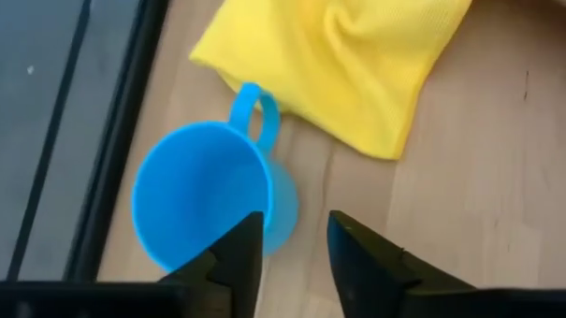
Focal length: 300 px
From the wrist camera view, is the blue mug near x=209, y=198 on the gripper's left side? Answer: yes
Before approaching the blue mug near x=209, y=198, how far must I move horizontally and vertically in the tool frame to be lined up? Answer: 47 mm to the left, then 24 mm down
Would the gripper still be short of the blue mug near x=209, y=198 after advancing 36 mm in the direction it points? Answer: yes
